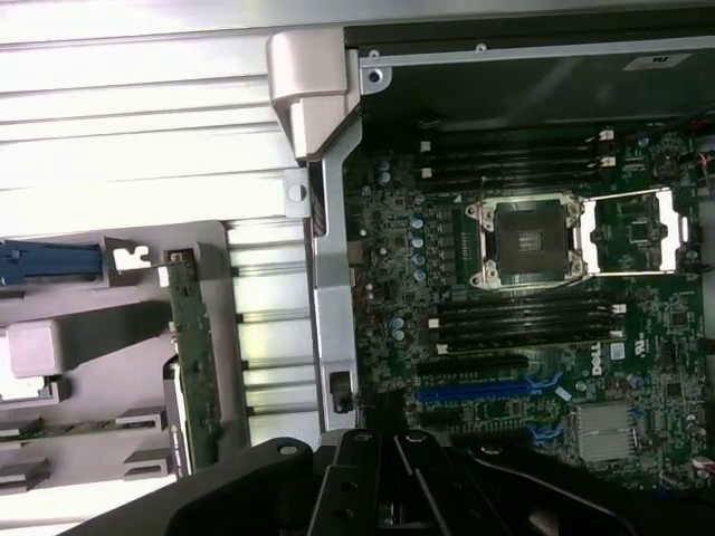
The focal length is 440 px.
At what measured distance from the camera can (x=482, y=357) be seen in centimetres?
35.6

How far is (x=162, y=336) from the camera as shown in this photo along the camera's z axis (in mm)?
369

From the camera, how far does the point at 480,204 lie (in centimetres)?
35.0

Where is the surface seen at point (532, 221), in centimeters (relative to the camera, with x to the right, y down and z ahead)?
(14.2, -4.2, 35.4)

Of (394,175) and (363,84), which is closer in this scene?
(363,84)

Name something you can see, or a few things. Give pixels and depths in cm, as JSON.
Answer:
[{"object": "gpu", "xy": [192, 357], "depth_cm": 30.7}, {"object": "square metal-framed processor socket", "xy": [534, 240], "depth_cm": 35.4}, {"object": "green motherboard", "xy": [448, 223], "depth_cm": 34.7}]

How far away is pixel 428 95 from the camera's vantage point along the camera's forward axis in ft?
0.868

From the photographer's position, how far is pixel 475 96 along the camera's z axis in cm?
27.8

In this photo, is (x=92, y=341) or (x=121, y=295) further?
(x=121, y=295)

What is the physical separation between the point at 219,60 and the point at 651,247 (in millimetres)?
390

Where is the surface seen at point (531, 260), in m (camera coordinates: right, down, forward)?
(0.141, -0.010, 0.354)

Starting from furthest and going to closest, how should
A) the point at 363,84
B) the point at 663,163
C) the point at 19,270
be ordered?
1. the point at 663,163
2. the point at 19,270
3. the point at 363,84

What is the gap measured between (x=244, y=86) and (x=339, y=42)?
0.195 metres

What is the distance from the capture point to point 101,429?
1.138 ft

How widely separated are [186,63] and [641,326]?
1.433 ft

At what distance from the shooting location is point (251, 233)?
1.218 feet

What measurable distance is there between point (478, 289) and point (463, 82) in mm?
169

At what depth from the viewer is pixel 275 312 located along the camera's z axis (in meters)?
0.373
